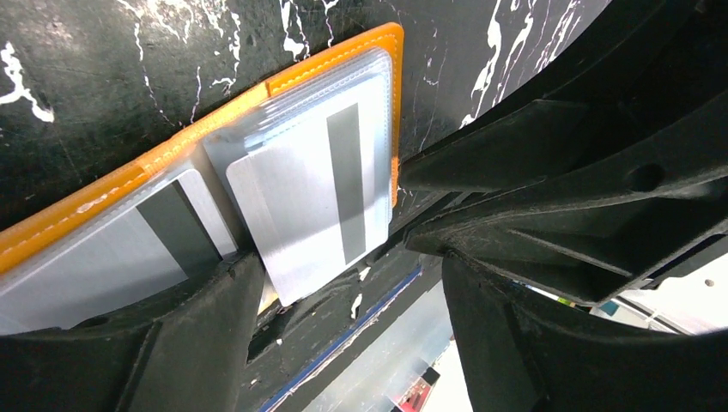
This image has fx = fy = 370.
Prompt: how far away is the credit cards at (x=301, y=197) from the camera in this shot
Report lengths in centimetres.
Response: 13.1 cm.

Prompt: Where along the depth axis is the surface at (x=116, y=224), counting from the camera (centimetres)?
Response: 9.6 cm.

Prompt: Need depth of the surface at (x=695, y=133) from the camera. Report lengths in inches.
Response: 3.8 in.

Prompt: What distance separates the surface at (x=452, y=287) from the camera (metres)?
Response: 0.132 m.

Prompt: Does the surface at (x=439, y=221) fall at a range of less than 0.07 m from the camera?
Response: No.

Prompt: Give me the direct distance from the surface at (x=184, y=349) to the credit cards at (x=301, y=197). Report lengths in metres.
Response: 0.063 m.

